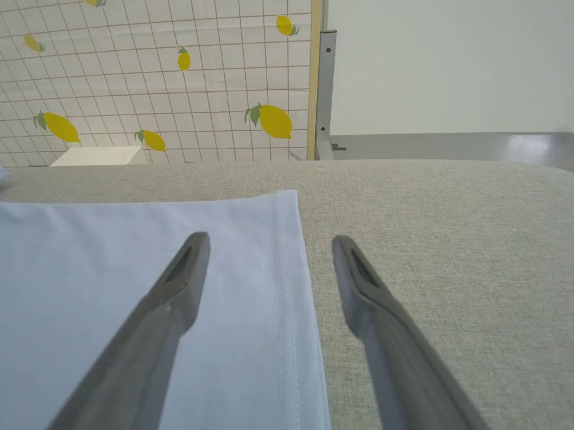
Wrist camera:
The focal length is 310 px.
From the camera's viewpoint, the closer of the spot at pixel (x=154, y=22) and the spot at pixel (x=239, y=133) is the spot at pixel (x=154, y=22).
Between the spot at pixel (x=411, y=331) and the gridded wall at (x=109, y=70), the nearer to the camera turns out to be the spot at pixel (x=411, y=331).
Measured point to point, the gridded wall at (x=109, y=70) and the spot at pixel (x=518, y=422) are 89.5 centimeters apart.
